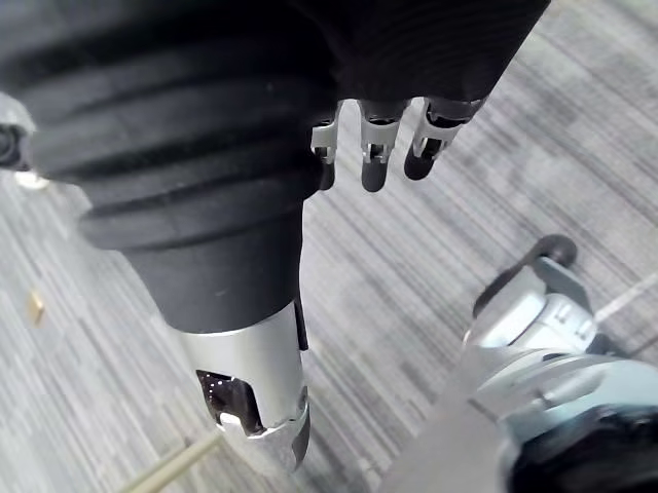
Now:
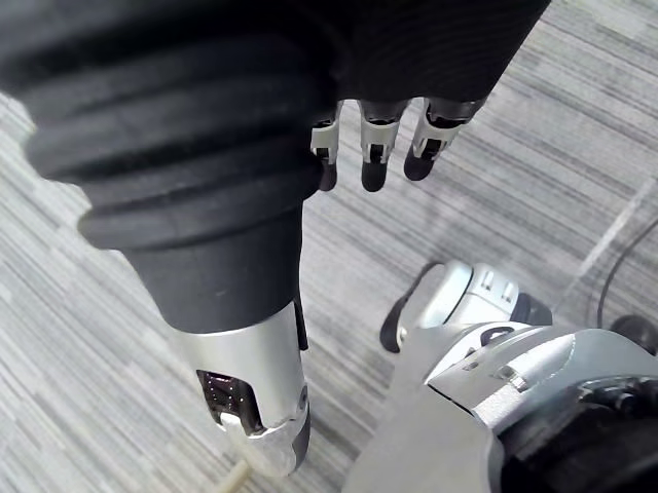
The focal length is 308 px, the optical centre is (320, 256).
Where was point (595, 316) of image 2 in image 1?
hidden
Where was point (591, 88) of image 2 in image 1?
[629, 149]
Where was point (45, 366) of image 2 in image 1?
[74, 300]
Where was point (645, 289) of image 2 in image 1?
hidden
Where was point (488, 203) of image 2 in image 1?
[483, 250]
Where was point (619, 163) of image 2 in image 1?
[633, 240]
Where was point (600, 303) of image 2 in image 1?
hidden
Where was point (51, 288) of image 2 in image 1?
hidden
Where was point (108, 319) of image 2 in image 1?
[126, 274]
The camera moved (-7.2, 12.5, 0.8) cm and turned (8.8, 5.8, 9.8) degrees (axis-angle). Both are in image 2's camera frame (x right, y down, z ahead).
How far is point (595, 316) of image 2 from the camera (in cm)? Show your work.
Match in image 1: hidden, so can't triangulate
Depth by eye ≈ 50.0 cm
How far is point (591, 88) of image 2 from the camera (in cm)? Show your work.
Match in image 1: (629, 149)
Lens distortion: small
Without the rotation = (629, 149) rotated by (-8.8, -5.8, -9.8) degrees = (544, 165)
Disparity in y = 165 − 88 = 77 px
Pixels from centre = 165 − 256 = -91 px
Depth = (focal length × move down − pixels from centre × move ahead) ÷ disparity = (308 × 12.5 − (-91) × 0.8) ÷ 77 = (3850 − (-72.8)) ÷ 77 = 3922.8 ÷ 77 = 50.9 cm
